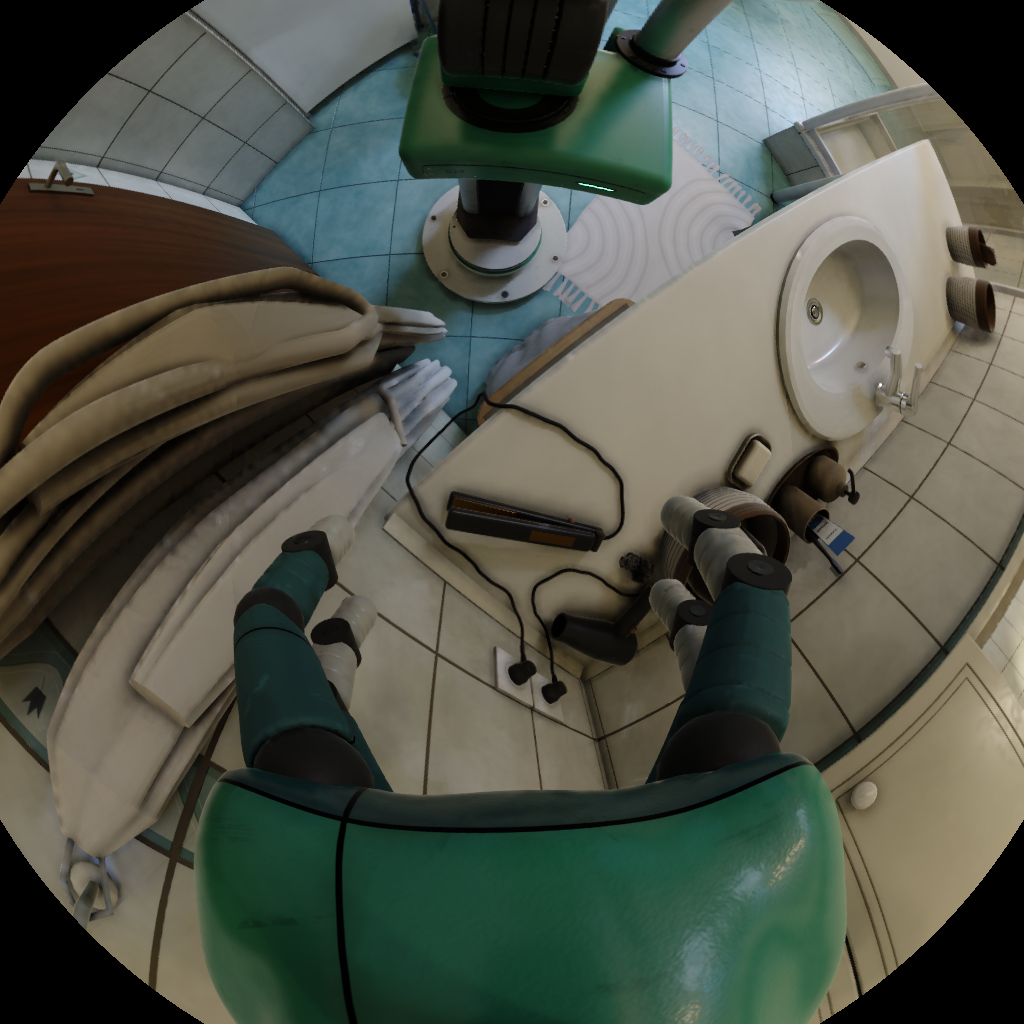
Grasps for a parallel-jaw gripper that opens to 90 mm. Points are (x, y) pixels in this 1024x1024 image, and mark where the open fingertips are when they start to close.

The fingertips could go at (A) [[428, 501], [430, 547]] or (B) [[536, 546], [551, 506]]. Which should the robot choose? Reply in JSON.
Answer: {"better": "B", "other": "misses"}

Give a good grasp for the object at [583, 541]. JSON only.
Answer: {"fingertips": [[514, 543], [535, 502]]}

